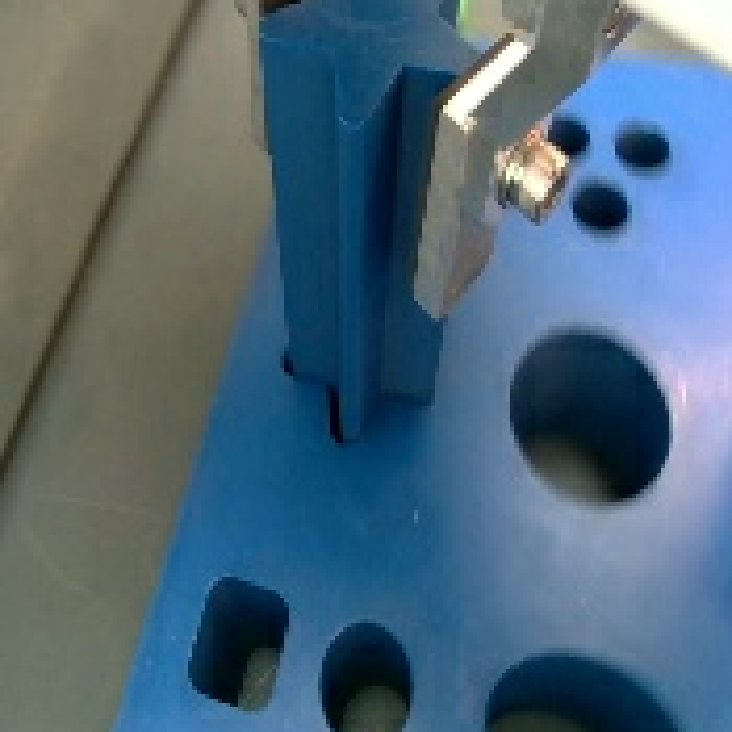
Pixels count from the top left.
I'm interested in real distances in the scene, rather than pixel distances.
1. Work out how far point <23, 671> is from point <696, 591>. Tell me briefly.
approx 8.1 inches
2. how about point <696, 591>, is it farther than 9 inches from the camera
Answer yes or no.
No
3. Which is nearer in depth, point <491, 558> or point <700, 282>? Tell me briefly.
Point <491, 558> is nearer the lens.
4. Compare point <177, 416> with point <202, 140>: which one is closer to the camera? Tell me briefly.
Point <177, 416> is nearer the lens.
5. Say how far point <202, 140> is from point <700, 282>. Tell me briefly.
Estimated: 8.9 inches.
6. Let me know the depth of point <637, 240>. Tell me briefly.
That's 8.3 inches.
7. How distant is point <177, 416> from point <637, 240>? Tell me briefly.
Roughly 6.7 inches in a straight line.
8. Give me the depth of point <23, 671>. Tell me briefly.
Estimated at 8.5 inches.
